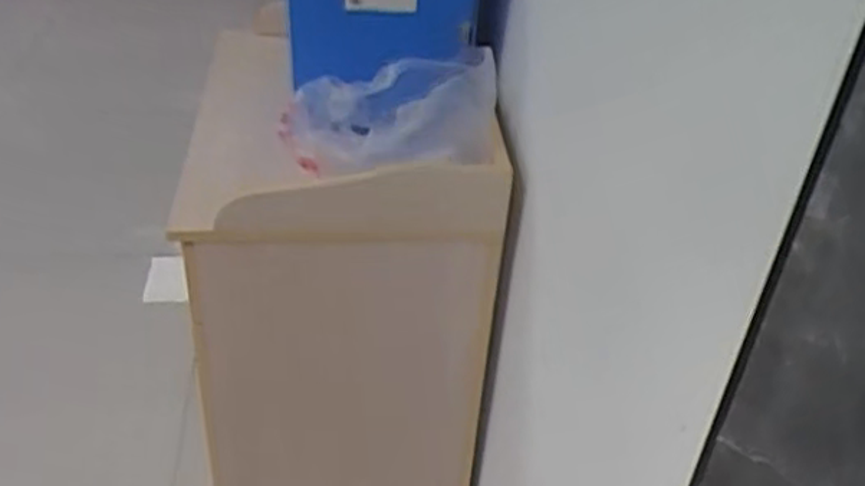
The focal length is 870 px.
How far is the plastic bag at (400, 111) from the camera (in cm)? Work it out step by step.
Opposite edges: (279, 121), (495, 102)
Actual size ≈ 24.2 cm
Size in pixels = √((495 − 279)² + (121 − 102)²) = 217 px
Depth = focal length × actual size / size in pixels = 870 × 24.2 / 217 = 97.0 cm
